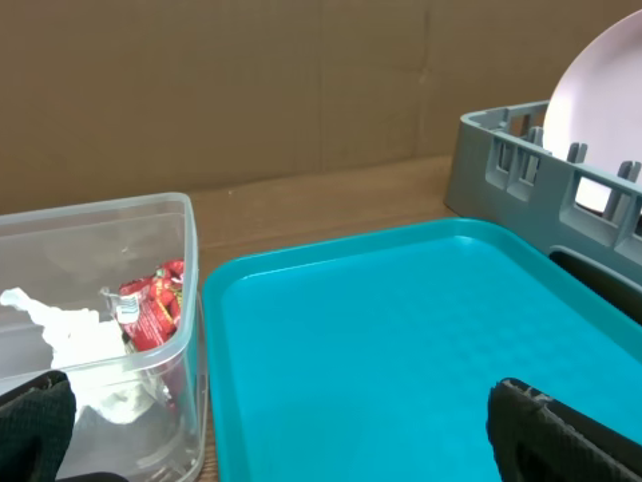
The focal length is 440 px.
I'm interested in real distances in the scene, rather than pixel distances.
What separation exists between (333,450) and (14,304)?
0.235 metres

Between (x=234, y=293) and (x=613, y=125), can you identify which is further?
(x=613, y=125)

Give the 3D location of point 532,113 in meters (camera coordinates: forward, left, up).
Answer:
(0.523, -0.244, 0.148)

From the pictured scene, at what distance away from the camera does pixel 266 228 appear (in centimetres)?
49.7

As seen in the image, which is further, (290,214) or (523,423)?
(290,214)

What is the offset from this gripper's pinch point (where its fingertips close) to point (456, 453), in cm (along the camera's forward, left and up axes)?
(16.1, -8.7, -8.8)

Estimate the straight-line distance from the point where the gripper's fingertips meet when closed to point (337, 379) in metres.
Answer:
0.218

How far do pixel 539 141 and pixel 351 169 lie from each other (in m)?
0.240

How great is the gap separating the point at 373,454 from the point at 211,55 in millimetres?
469

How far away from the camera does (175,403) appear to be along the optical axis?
0.215 m

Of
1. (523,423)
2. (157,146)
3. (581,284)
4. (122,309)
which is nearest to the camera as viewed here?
(523,423)

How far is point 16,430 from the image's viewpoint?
2.77 inches

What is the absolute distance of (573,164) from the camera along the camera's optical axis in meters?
0.365

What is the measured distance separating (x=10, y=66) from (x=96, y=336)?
0.394 m

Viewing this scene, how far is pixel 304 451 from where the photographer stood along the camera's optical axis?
0.256 metres

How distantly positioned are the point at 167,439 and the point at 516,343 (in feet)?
0.817

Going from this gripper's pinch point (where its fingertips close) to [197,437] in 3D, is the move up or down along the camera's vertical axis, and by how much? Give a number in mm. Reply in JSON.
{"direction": "down", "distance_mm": 79}

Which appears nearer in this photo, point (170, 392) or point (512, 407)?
point (512, 407)

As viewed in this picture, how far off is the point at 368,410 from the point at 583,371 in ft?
0.489

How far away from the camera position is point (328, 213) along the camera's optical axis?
523 mm

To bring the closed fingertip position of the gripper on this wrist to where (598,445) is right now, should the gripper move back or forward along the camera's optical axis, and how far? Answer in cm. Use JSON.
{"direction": "back", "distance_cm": 2.6}

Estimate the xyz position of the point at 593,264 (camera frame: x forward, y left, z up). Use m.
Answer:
(0.359, -0.213, -0.018)

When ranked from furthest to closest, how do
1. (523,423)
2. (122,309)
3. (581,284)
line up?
(581,284) > (122,309) > (523,423)

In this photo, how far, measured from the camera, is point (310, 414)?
0.278 metres

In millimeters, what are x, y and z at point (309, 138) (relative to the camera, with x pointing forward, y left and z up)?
(606, 17, 142)

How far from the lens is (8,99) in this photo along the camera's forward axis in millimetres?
488

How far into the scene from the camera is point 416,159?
0.661 meters
